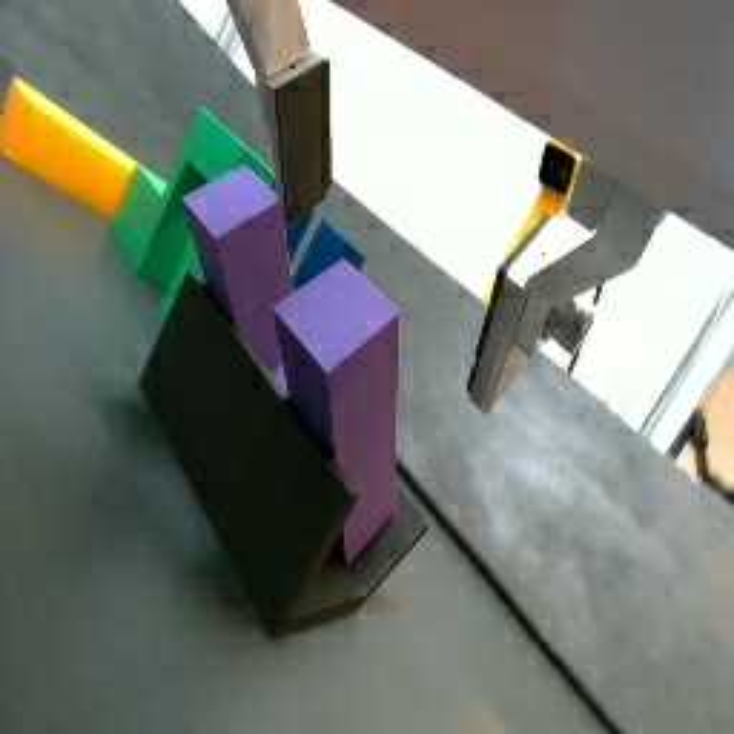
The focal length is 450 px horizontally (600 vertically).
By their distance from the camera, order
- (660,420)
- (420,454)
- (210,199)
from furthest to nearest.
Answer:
(660,420) > (420,454) > (210,199)

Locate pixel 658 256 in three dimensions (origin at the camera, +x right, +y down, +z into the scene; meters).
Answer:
(0.343, -0.098, 0.509)

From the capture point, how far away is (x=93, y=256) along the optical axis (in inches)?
11.37

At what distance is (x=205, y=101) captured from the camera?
0.54m

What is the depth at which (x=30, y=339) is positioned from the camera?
184 mm

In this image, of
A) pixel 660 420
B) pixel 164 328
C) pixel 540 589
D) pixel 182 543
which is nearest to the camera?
pixel 182 543

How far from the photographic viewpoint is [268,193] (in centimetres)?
18.4

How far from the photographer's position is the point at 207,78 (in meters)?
0.54

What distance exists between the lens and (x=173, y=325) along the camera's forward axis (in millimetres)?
208

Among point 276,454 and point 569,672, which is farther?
point 569,672

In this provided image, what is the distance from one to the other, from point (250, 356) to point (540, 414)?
0.33 m

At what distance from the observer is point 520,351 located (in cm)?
10.8

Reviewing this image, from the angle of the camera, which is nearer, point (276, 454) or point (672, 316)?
point (276, 454)

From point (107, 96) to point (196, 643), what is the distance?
0.44 meters

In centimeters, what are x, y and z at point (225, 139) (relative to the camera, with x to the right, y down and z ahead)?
(-8.6, -11.2, 28.9)

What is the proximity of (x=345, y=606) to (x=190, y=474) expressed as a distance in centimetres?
7.7

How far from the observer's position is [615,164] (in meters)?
0.06

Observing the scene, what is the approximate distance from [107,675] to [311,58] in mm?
141

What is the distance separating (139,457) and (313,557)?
0.08 meters

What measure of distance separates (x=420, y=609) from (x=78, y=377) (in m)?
0.18

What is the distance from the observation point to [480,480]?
0.39m

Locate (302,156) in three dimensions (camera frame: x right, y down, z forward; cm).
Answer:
(-1.9, -5.3, 14.9)

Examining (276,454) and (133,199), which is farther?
(133,199)
